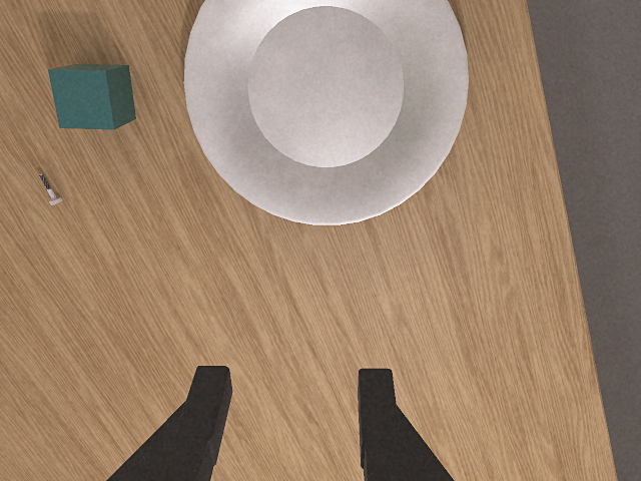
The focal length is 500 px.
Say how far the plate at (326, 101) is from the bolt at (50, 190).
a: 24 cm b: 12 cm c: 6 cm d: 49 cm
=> a: 24 cm
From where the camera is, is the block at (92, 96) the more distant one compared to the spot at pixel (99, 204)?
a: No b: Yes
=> a: No
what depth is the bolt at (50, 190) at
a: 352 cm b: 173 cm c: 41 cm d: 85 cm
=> c: 41 cm
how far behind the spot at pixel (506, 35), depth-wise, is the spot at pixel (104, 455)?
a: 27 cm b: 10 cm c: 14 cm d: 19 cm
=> d: 19 cm
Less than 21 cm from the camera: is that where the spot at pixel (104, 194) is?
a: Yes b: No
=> b: No
